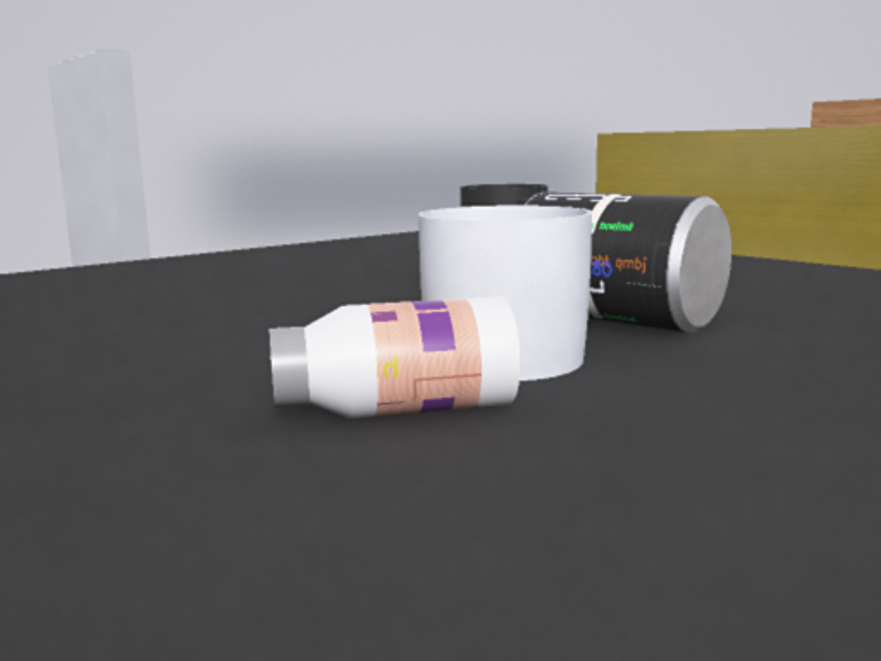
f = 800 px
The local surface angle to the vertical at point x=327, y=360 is 17 degrees.
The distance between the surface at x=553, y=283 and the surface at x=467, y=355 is 72 mm.
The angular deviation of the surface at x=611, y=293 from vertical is 23 degrees.
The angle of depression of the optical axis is 13 degrees.
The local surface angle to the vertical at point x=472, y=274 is 1 degree.
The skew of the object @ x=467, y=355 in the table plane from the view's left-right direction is 12 degrees.
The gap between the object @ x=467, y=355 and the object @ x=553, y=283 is 9 mm.
